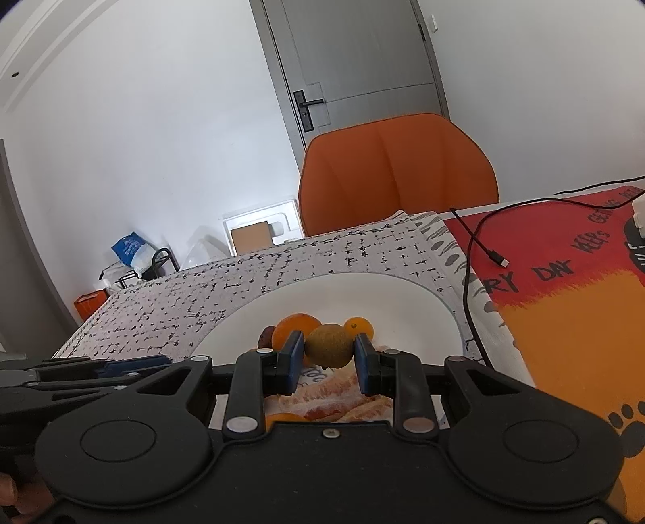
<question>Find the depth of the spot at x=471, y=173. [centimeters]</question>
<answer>63.0 cm</answer>
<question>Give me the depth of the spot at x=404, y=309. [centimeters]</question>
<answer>22.7 cm</answer>
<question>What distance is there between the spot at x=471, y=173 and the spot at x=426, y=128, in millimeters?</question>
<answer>162 mm</answer>
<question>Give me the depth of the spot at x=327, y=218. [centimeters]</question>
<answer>65.5 cm</answer>
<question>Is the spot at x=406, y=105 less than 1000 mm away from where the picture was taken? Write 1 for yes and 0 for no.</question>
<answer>0</answer>
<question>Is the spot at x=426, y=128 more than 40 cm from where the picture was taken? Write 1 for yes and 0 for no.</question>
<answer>1</answer>
